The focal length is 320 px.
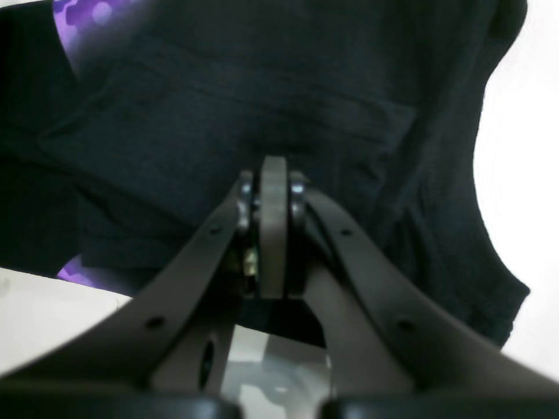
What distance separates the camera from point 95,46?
210 mm

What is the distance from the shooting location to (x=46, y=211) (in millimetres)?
213

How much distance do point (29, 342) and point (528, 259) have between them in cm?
31.8

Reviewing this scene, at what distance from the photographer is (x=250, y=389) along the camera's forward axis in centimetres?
18.8

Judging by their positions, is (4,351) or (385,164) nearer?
(385,164)

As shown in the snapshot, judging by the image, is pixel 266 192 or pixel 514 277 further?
pixel 514 277

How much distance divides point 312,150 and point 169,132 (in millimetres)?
81

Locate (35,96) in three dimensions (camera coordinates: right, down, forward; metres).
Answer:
(-0.170, -0.078, 0.220)

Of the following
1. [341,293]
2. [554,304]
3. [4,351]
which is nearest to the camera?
[341,293]

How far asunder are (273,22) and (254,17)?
1.2 cm

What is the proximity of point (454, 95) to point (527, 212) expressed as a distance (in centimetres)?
6.6

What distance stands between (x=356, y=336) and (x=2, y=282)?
0.278m

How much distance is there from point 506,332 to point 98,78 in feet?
0.892

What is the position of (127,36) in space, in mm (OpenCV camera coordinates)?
(-96, -110, 202)

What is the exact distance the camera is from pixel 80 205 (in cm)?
20.5

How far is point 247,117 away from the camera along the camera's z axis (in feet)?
0.545

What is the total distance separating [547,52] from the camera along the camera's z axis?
14.9 centimetres

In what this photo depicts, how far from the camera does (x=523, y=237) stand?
0.498ft

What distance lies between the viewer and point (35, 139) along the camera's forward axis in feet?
0.690

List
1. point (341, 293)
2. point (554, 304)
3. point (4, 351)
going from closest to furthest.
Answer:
point (341, 293), point (554, 304), point (4, 351)

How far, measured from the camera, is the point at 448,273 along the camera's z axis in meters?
0.157

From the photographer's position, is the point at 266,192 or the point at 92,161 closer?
the point at 266,192

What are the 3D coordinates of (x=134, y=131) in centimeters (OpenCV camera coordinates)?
(-8.6, -4.6, 18.8)
